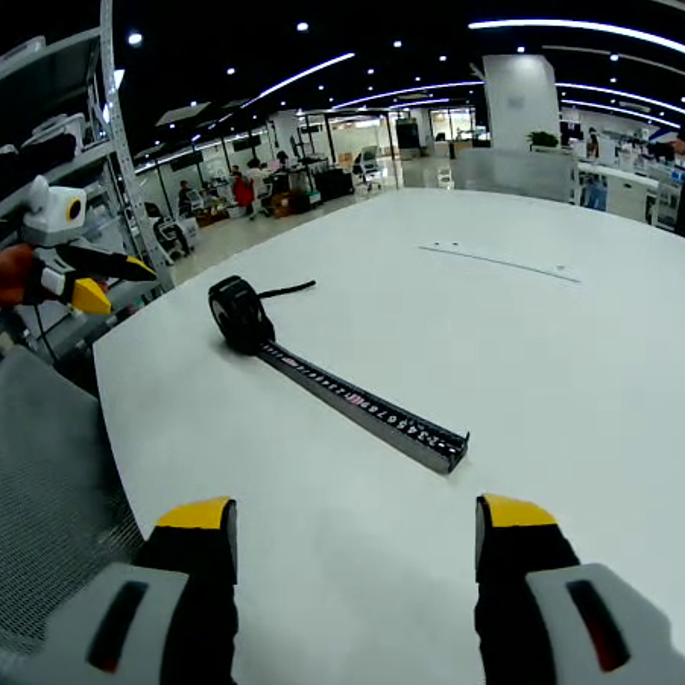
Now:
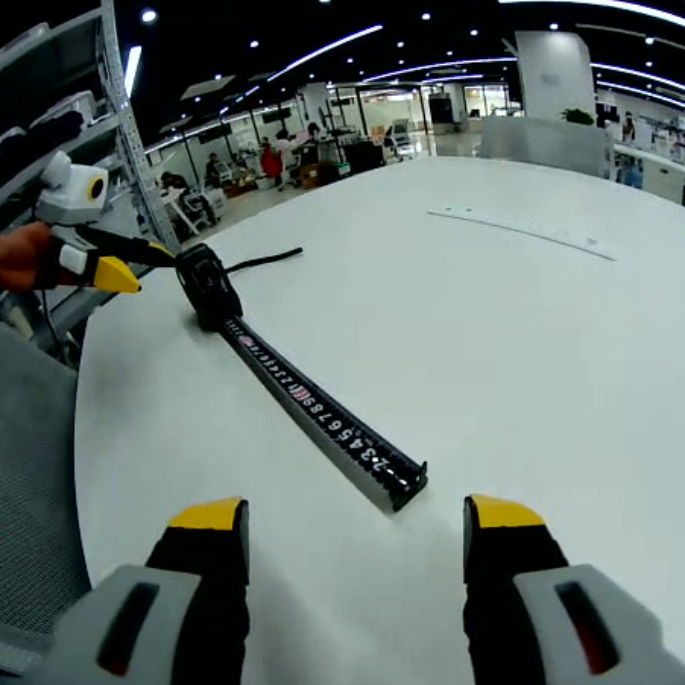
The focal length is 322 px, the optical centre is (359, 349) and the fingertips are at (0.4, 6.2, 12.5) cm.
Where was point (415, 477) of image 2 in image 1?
[460, 446]
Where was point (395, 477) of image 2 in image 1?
[446, 448]
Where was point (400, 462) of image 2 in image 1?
[447, 437]
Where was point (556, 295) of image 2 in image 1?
[540, 316]
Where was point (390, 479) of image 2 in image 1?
[443, 449]
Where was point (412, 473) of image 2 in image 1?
[458, 443]
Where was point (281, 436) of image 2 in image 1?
[338, 438]
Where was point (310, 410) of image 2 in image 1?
[369, 411]
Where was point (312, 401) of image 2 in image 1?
[367, 404]
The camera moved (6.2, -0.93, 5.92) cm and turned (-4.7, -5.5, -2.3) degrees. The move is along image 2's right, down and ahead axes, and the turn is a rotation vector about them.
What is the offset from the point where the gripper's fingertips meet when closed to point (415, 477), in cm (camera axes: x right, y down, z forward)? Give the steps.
Match in image 1: (460, 446)
Lens distortion: too large to triangulate
Depth by eye: about 15.0 cm
Right of the camera: about 2.8 cm
Down from the camera: about 6.4 cm
From the fingertips = (right, down, depth) - fingertips = (2.8, 6.4, 15.0) - (0.4, 6.2, 12.5) = (2.4, 0.2, 2.5) cm
Is that point where the fingertips would close? no
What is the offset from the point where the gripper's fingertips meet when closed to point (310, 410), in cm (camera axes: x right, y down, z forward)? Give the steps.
Match in image 1: (369, 411)
Lens distortion: small
With the camera's turn undone = (369, 411) rotated by (4.7, 5.5, 2.3) degrees = (398, 385)
Parallax in x = 398 - 310 = 88 px
Pixels from centre = 398 - 359 = 39 px
Depth = (focal length * move right - pixels from centre * move ahead) / parallax = (322 * 6.2 - 39 * 5.92) / 88 = (1996.4 - 230.88) / 88 = 1765.52 / 88 = 20.1 cm
Right of the camera = (x - centre x) * depth / focal length = (310 - 359) * 20.1 / 322 = -3.1 cm
Down from the camera = (y - centre y) * depth / focal length = (410 - 349) * 20.1 / 322 = 3.8 cm
From the fingertips = (right, down, depth) - fingertips = (-3.1, 3.8, 20.1) - (0.4, 6.2, 12.5) = (-3.5, -2.4, 7.6) cm
Is that point where the fingertips would close? no
